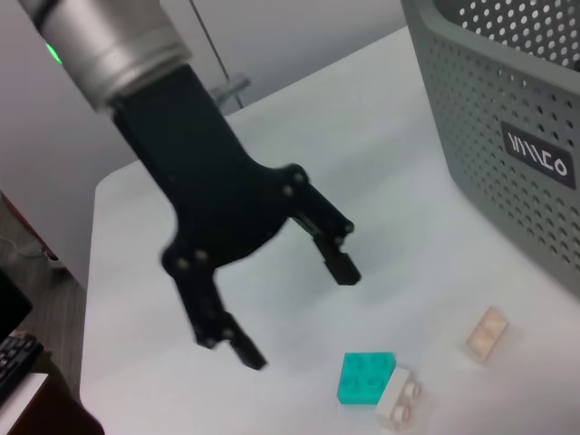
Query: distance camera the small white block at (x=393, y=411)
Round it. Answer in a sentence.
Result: Looking through the camera, the small white block at (x=393, y=411) is about 31 centimetres away.
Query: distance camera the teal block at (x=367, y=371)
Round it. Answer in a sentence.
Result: Looking through the camera, the teal block at (x=367, y=371) is about 34 centimetres away.
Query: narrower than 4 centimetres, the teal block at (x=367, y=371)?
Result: yes
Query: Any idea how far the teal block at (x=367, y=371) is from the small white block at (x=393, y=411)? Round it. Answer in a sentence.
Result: distance from the teal block at (x=367, y=371) to the small white block at (x=393, y=411) is roughly 3 centimetres
